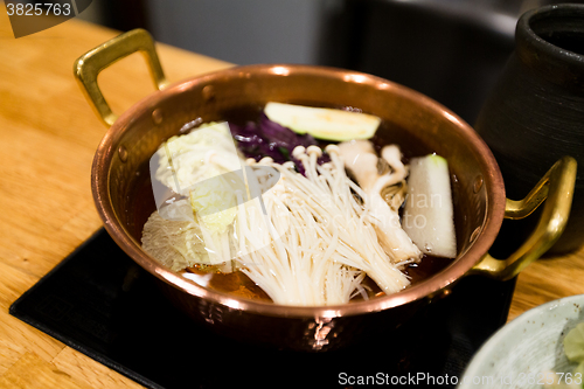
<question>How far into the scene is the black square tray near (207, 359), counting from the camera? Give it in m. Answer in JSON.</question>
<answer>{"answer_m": 0.285}</answer>
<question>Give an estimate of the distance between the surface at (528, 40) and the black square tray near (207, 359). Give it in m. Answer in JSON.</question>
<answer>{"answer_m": 0.234}</answer>
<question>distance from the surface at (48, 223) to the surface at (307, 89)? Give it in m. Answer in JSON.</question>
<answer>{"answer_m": 0.191}</answer>
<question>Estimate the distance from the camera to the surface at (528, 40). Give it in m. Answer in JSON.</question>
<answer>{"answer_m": 0.294}</answer>
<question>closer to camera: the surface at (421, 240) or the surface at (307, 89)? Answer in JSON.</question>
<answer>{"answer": "surface at (421, 240)"}</answer>
